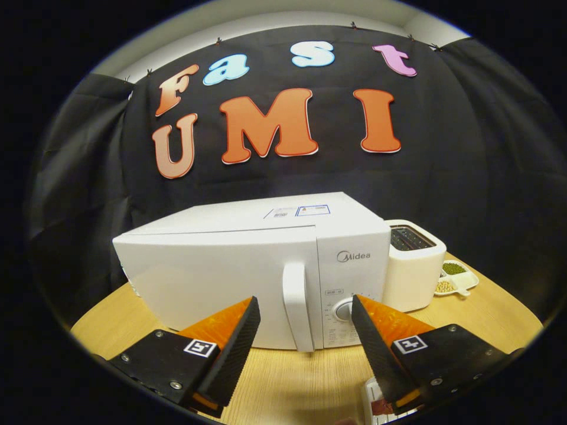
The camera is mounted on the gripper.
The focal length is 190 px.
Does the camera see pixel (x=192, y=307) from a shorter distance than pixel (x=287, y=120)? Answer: Yes
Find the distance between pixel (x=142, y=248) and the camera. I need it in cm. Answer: 20 cm
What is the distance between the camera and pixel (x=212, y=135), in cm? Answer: 64 cm
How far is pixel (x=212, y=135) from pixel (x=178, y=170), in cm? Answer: 22 cm
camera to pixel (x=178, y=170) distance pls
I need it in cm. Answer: 70 cm
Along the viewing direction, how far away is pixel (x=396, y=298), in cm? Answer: 26 cm
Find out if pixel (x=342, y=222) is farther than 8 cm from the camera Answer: Yes
